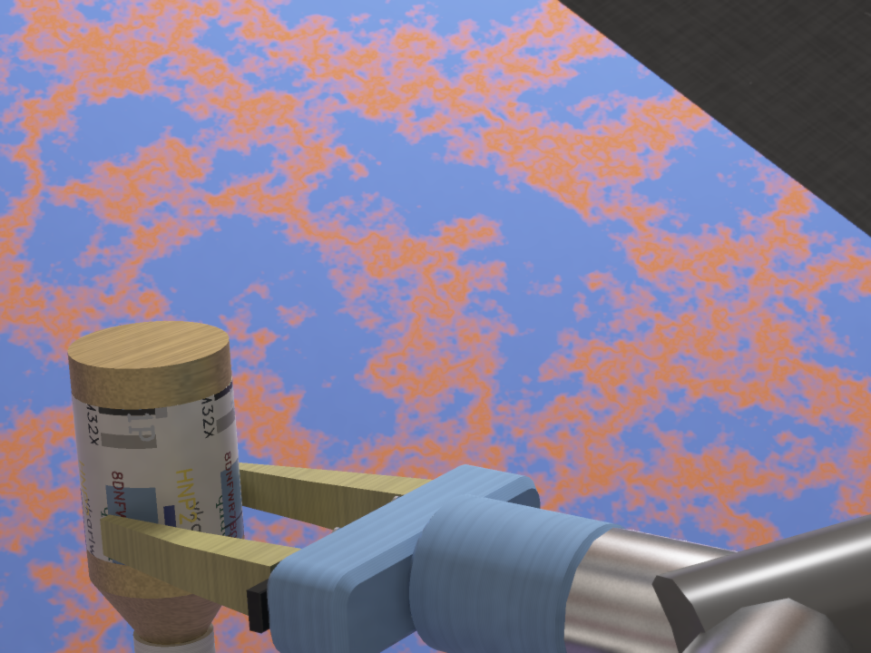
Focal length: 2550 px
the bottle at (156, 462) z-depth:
90cm
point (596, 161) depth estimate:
128cm
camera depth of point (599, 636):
80cm
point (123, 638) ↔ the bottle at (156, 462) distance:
22cm
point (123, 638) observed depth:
110cm
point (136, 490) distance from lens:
90cm
